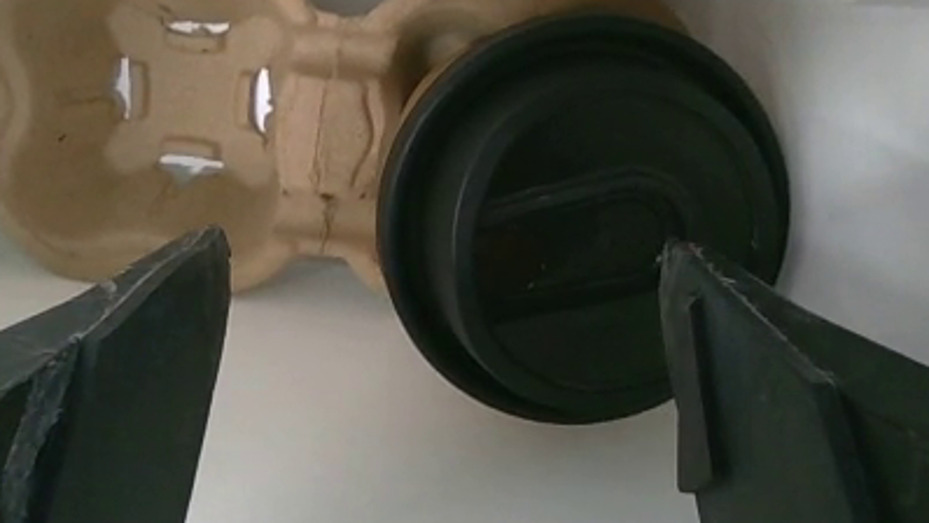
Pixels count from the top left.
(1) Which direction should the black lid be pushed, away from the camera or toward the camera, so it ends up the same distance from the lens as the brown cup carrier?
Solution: away from the camera
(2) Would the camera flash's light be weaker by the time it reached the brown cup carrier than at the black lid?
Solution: yes
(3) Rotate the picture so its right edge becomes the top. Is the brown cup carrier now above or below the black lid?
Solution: below
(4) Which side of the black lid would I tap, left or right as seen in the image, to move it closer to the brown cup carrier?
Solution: right
